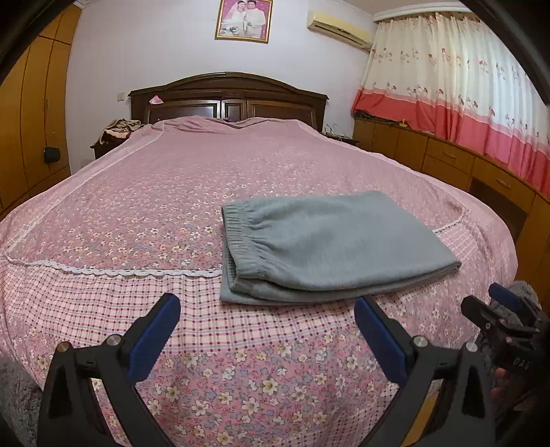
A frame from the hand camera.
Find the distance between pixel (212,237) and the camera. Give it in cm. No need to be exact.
33 cm
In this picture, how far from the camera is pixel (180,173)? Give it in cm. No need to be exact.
55 cm
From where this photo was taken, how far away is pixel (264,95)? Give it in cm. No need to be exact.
225 cm
